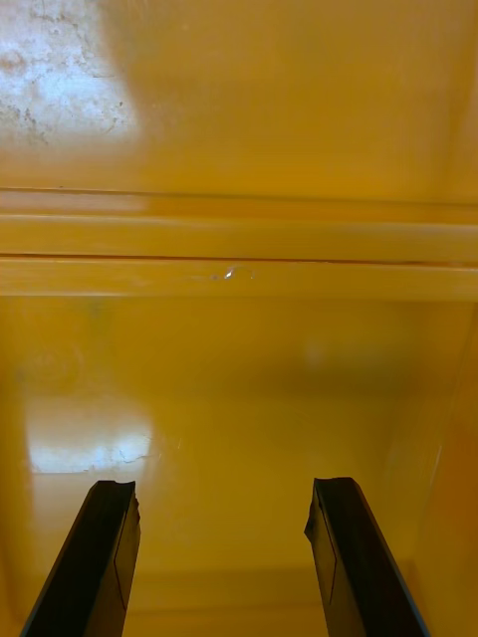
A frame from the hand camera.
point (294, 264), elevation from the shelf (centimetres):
6.4
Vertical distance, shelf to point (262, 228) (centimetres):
6.3
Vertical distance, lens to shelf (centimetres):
21.0
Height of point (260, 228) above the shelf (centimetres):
6.3
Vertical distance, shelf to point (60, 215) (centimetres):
6.2
